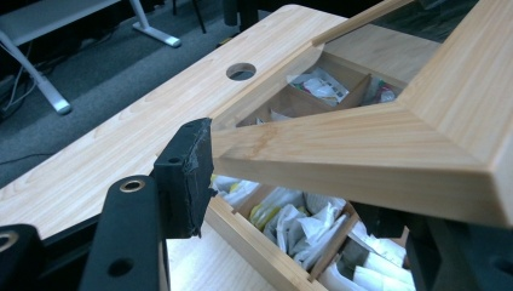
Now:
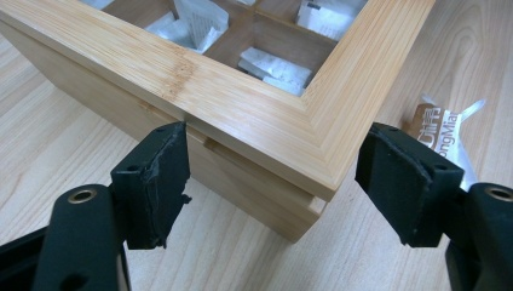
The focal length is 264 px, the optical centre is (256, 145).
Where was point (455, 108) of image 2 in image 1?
out of view
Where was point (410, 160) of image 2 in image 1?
on the gripper
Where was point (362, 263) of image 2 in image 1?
out of view
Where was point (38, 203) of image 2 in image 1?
out of view
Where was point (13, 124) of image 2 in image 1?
hidden
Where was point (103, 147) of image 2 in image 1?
[224, 267]
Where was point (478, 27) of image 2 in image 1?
out of view
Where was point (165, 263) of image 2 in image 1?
out of view
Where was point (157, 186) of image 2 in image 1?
on the gripper
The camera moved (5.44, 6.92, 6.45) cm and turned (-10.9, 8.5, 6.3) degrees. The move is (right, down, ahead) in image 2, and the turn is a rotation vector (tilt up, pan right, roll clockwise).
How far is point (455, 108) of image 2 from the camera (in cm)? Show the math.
Same point in image 1: out of view, so can't triangulate
Estimated depth: about 20.2 cm
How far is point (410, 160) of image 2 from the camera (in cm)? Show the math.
Same point in image 1: it moves with the camera, so can't triangulate
Estimated depth: about 7.4 cm
